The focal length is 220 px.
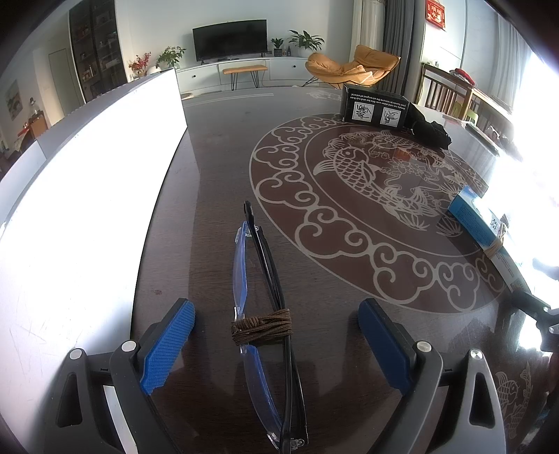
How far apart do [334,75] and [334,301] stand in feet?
6.375

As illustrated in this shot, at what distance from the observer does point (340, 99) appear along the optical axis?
364 mm

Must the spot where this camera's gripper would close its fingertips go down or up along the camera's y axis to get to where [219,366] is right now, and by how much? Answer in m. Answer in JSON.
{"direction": "down", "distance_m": 0.035}

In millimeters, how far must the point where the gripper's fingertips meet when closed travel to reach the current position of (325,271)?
38

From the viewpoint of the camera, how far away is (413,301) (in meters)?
0.120

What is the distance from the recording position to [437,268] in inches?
5.21

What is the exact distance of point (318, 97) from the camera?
36.4 cm

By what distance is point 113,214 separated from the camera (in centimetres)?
10.8

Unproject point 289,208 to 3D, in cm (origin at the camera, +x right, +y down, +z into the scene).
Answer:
(1.3, -2.6, 17.1)

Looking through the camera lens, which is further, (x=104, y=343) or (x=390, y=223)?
(x=390, y=223)

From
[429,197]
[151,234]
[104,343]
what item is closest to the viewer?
[104,343]

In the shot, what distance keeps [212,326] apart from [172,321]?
3.4 cm

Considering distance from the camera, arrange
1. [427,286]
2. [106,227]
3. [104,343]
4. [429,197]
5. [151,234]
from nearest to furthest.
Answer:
[104,343] → [106,227] → [427,286] → [151,234] → [429,197]

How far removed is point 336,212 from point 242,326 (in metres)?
0.112

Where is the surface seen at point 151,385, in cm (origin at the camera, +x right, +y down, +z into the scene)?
(-4.4, 5.2, 5.5)

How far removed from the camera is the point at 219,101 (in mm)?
364

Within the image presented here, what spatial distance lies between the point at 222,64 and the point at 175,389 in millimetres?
2787

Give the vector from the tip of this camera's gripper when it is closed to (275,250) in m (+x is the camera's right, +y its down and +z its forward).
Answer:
(0.001, -0.029, 0.017)

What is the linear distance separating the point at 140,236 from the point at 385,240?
7.47 inches

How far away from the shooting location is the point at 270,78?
2021 millimetres

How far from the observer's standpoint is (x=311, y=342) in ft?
0.362

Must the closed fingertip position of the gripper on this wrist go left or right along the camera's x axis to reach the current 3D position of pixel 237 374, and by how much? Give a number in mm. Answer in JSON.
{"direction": "left", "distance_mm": 20}

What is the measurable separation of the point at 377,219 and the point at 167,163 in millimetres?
221

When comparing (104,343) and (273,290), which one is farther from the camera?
(273,290)

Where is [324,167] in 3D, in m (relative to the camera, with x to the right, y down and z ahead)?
(0.052, -0.075, 0.204)

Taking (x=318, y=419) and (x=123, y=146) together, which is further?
(x=123, y=146)

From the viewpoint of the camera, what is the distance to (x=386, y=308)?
0.119m
